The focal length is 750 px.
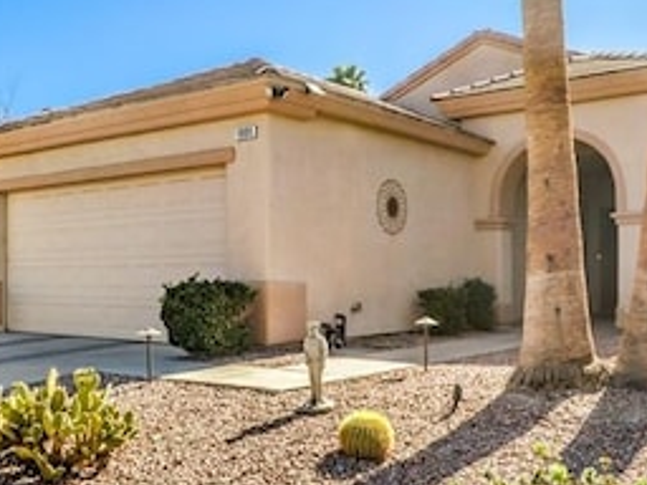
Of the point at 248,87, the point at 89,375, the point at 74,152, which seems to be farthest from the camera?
the point at 74,152

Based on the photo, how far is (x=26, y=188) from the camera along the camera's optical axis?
1441 centimetres

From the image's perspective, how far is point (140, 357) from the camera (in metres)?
10.9

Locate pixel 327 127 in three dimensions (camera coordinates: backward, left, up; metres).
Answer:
(-12.44, -0.04, 1.86)

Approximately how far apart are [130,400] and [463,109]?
1080 centimetres

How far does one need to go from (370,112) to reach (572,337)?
19.3 feet

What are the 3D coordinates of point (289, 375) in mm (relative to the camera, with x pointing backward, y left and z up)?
(-8965, 426, -1612)

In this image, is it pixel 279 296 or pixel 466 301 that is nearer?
pixel 279 296

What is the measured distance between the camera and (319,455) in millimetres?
5878

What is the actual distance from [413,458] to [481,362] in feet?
15.6

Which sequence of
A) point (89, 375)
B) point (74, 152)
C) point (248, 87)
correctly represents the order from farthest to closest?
point (74, 152)
point (248, 87)
point (89, 375)

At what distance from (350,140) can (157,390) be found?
6.20m

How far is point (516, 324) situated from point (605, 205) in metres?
4.75

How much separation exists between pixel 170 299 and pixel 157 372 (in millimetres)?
1632

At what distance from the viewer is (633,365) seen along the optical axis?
807cm

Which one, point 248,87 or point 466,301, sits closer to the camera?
point 248,87

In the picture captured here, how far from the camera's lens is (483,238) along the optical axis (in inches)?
631

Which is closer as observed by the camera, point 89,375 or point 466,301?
point 89,375

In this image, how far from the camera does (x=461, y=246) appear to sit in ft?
51.5

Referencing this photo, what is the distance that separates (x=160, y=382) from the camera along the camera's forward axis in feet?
28.3

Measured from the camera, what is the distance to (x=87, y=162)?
13472mm

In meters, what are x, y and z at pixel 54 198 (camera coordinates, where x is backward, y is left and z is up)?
(-14.21, 5.18, 0.83)

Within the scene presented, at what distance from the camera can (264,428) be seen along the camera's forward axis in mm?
6629
